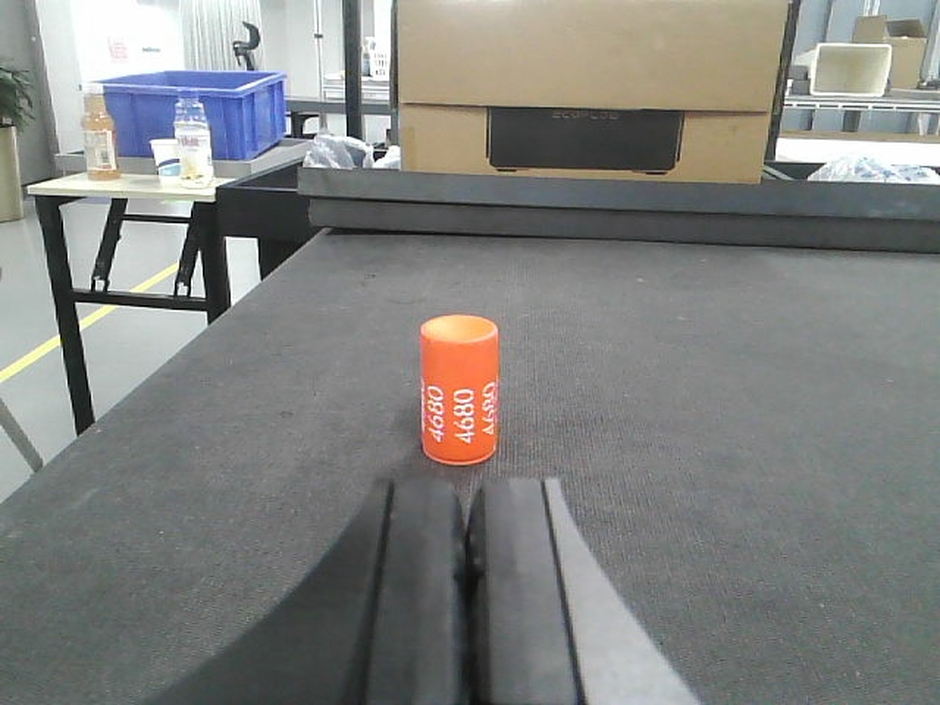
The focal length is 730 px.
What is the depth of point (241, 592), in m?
0.329
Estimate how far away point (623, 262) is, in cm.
84.1
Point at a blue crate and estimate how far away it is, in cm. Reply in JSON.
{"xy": [251, 115], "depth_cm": 160.5}
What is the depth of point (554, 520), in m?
0.099
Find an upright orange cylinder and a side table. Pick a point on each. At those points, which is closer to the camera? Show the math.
Upright orange cylinder: at (458, 391), depth ≈ 40.9 cm
Side table: at (125, 190), depth ≈ 140.7 cm
Depths: 40.9 < 140.7
Closer: upright orange cylinder
